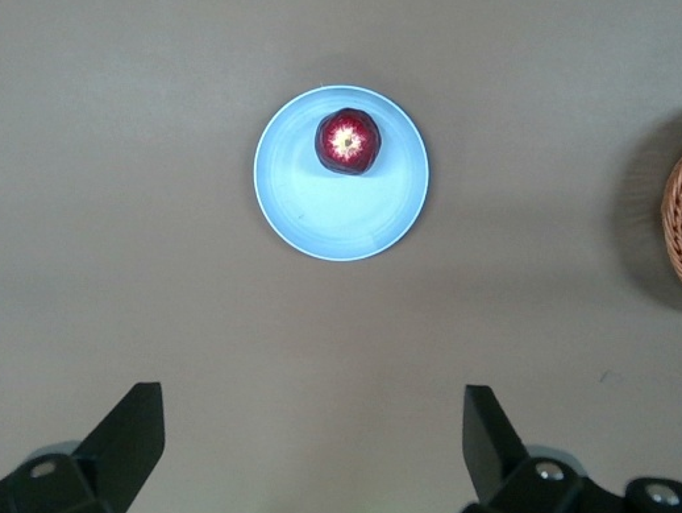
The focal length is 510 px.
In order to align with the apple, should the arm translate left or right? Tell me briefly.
Confirmed: right.

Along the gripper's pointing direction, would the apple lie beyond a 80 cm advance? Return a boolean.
false

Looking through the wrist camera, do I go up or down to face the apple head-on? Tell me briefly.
Up from the camera's view.

